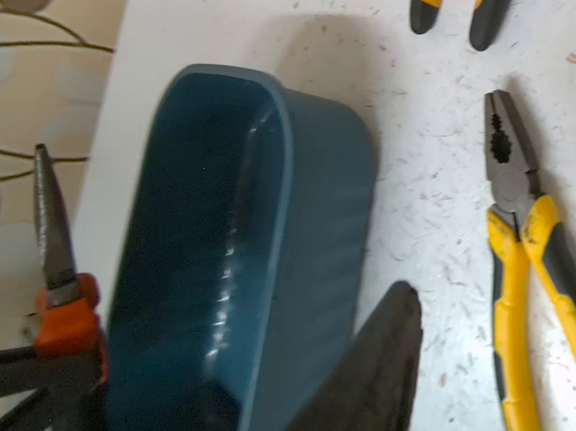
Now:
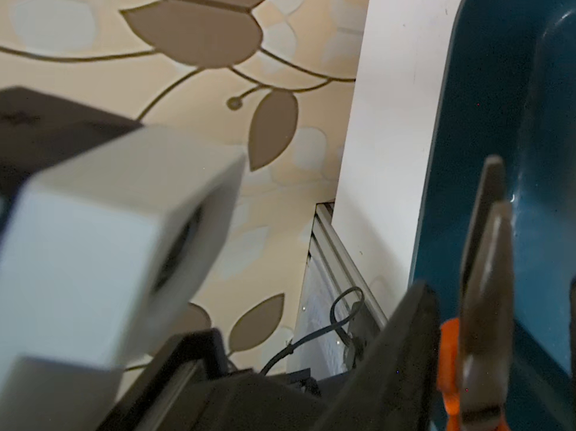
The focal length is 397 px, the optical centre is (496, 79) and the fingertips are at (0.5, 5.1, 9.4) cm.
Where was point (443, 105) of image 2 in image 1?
[139, 190]
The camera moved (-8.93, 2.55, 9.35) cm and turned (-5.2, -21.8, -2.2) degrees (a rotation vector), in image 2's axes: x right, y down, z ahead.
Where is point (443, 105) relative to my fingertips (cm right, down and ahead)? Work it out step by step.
In image 1: (139, 190)
Lens distortion: small
Corrected for the turn = (139, 190) rotated by (5.2, 21.8, 2.2) degrees = (351, 125)
Parallax in x = 351 - 443 = -92 px
Pixels from centre = 351 - 496 = -145 px
Depth = (focal length × move right - pixels from centre × move ahead) / parallax = (397 × (-8.93) - (-145) × 9.35) / (-92) = (-3545.21 - (-1355.75)) / (-92) = -2189.46 / (-92) = 23.8 cm
Right of the camera ≈ -3.2 cm
Down from the camera ≈ 1.4 cm
Offset = (right, down, depth) - fingertips = (-3.2, 1.4, 23.8) - (0.5, 5.1, 9.4) = (-3.7, -3.7, 14.4) cm
Between the fingers? no
